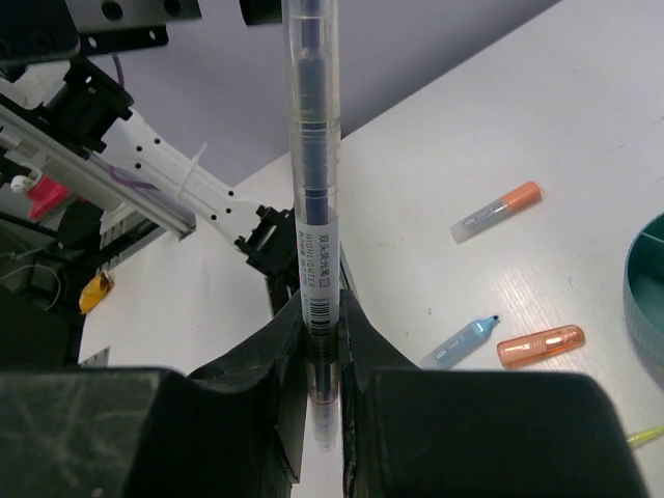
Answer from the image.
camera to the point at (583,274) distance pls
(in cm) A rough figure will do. 44
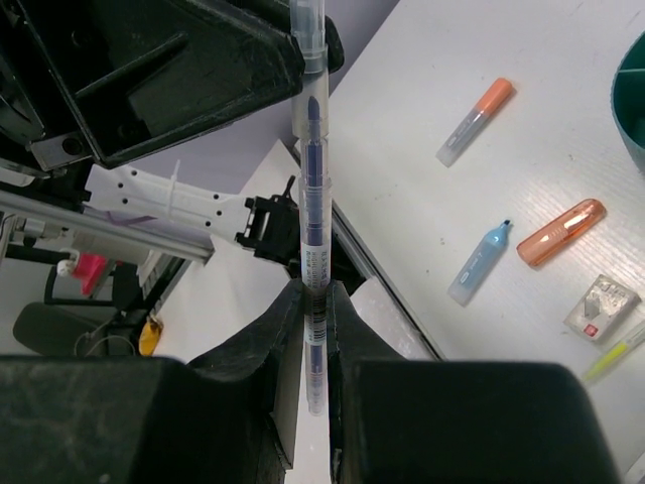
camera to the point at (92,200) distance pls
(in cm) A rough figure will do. 47
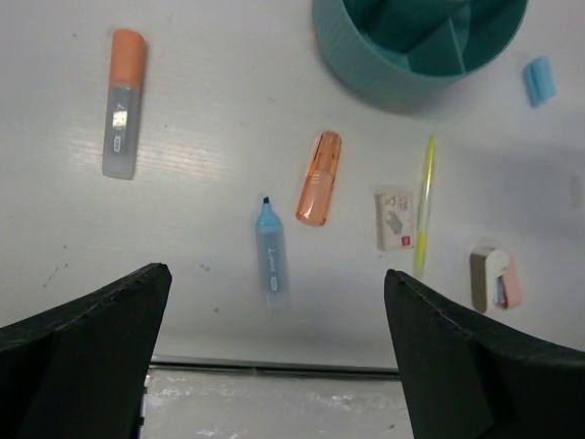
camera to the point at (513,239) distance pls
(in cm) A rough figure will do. 41
